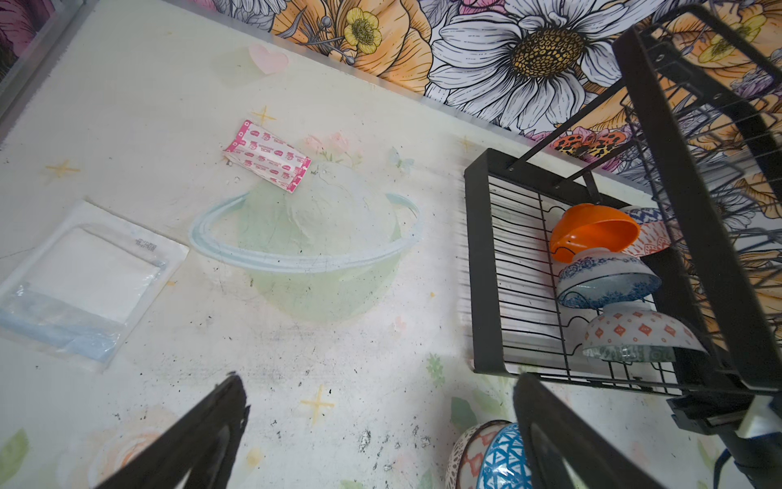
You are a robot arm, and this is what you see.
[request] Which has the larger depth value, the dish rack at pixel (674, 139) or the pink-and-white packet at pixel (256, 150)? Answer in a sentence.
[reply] From the camera's viewpoint, the farther of the dish rack at pixel (674, 139) and the pink-and-white packet at pixel (256, 150) is the pink-and-white packet.
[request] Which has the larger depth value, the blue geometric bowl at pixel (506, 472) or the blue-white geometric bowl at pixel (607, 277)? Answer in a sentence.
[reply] From the camera's viewpoint, the farther of the blue geometric bowl at pixel (506, 472) and the blue-white geometric bowl at pixel (607, 277) is the blue-white geometric bowl.
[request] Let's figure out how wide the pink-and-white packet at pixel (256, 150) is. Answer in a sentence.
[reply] The pink-and-white packet at pixel (256, 150) is roughly 0.054 m across.
